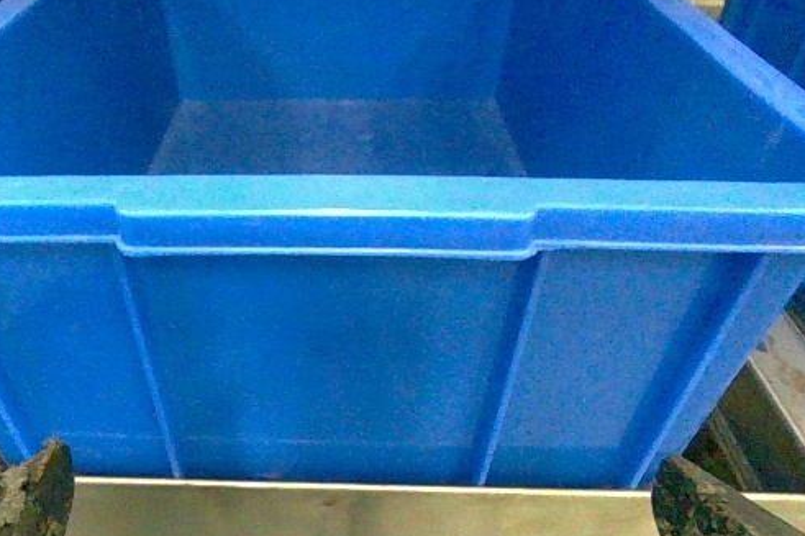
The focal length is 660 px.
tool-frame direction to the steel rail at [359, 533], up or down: down
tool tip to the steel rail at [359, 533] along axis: 11.8 cm
